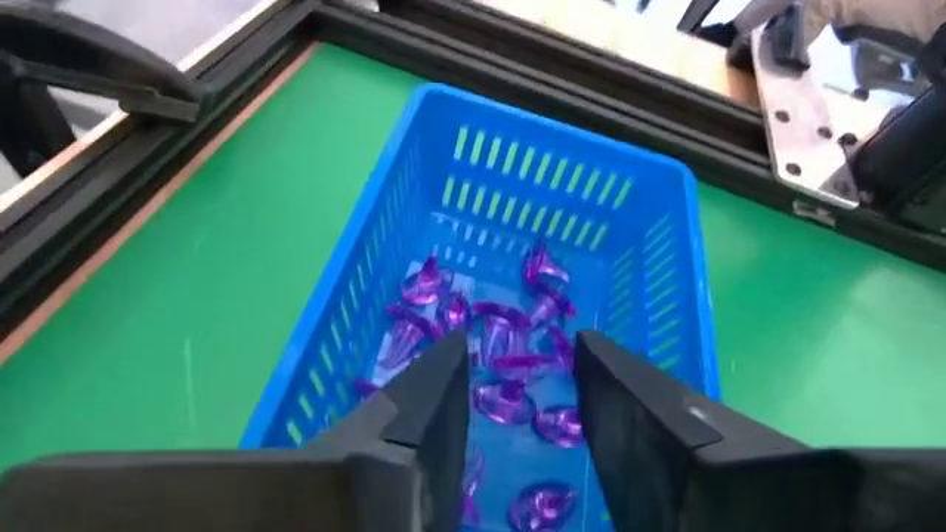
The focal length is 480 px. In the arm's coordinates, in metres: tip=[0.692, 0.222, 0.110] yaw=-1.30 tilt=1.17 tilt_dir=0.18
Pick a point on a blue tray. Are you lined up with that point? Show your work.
Blue tray: pixel (340, 319)
Spot straight below the gripper: (468, 468)
Error right in the image ≈ -0.044 m
Error up in the image ≈ 0.018 m
Image right, in the arm's axes = (cos(yaw), sin(yaw)) = (cos(-1.30), sin(-1.30)) = (0.267, -0.964)
Image up, in the arm's axes = (-sin(yaw), cos(yaw)) = (0.964, 0.267)
Move = error right * image right + error up * image up = -0.044 * (0.267, -0.964) + 0.018 * (0.964, 0.267) = (0.006, 0.047) m
Target = tip + move = (0.692, 0.222) + (0.006, 0.047) = (0.698, 0.269) m
Distance to move = sqrt(0.006^2 + 0.047^2) = 0.047 m
Lined up (within 0.02 m)? 0.047 >= 0.02, so no
